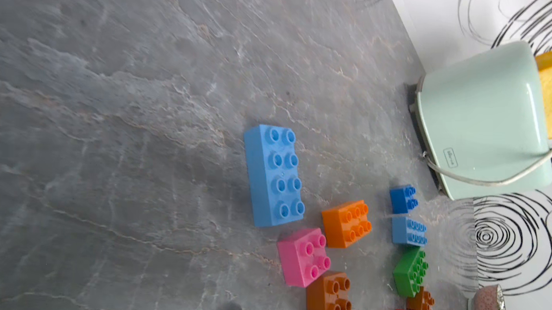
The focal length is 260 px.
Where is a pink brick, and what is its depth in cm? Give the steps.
Position in the image: (305, 261)
Opposite edges: (281, 263), (325, 253)
Apparent span = sqrt((325 - 281)^2 + (263 - 253)^2) = 45 px
True span ≈ 3.5 cm
Distance from the camera = focal length * true span / apparent span = 260 * 3.5 / 45 = 20.2 cm
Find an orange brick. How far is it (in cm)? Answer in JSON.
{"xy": [347, 225], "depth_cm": 23.6}
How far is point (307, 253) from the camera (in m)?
0.190
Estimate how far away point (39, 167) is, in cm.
10.8
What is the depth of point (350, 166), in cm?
29.1
